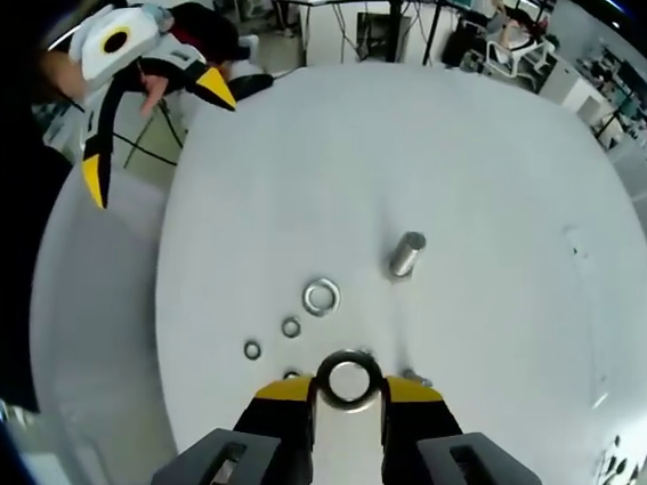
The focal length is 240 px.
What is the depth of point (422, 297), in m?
0.226
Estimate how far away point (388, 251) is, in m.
0.241
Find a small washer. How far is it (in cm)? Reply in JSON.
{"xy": [320, 284], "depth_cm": 23.1}
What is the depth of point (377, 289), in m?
0.230
